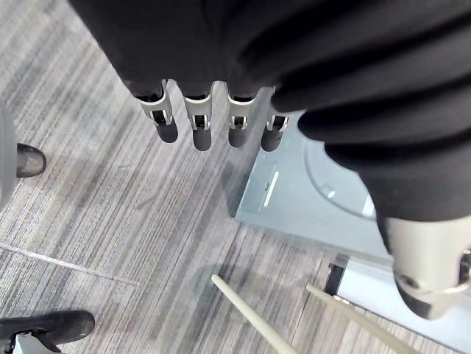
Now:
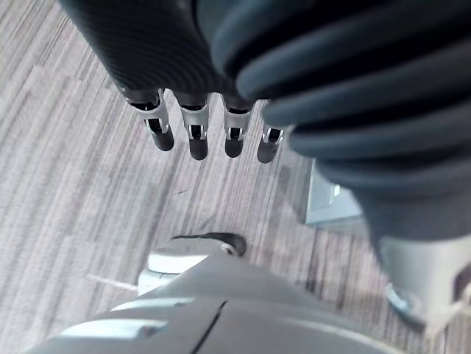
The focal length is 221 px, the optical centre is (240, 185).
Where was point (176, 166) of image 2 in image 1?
[122, 136]
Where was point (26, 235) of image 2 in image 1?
out of view
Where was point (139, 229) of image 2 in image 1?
[65, 197]
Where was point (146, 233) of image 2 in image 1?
[73, 202]
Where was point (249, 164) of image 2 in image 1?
[198, 153]
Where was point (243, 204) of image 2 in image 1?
[185, 192]
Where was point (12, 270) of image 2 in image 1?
out of view
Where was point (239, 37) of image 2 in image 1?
moved
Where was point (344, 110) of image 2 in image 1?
on the gripper
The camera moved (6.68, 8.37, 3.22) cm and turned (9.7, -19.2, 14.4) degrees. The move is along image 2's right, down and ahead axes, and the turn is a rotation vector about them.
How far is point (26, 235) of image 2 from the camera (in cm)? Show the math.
Match in image 1: out of view, so can't triangulate
Depth by eye: about 50.6 cm
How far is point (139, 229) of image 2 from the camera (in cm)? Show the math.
Match in image 1: (65, 197)
Lens distortion: small
Without the rotation = (65, 197) rotated by (-9.7, 19.2, -14.4) degrees = (170, 259)
Parallax in x = 170 - 139 = 31 px
Pixels from centre = 170 - 240 = -70 px
Depth = (focal length * move right - pixels from centre * move ahead) / parallax = (221 * 6.68 - (-70) * 3.22) / 31 = (1476.28 - (-225.4)) / 31 = 1701.68 / 31 = 54.9 cm
